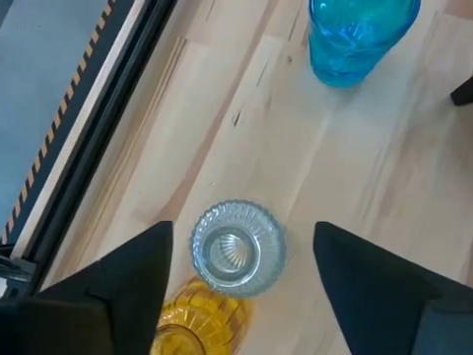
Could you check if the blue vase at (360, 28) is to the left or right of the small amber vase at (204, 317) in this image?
right

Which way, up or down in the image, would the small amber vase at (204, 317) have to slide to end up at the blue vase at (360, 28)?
up

